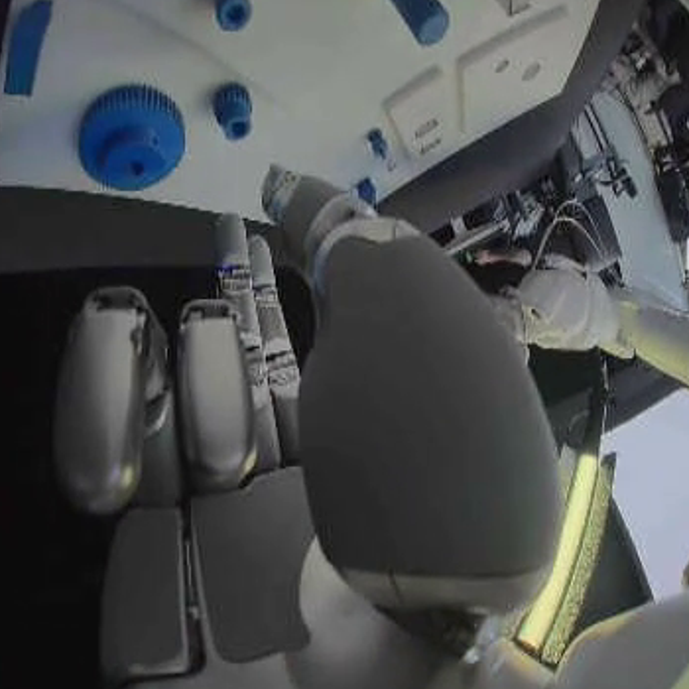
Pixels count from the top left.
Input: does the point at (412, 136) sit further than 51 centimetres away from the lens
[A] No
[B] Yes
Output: [A] No
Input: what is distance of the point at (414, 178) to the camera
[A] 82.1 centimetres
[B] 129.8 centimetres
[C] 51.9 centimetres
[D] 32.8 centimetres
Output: [D] 32.8 centimetres
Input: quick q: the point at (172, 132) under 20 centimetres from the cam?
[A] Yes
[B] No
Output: [A] Yes
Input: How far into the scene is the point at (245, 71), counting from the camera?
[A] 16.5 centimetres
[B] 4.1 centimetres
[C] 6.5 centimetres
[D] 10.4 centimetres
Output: [D] 10.4 centimetres
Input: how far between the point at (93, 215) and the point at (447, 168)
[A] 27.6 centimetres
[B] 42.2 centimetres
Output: [B] 42.2 centimetres
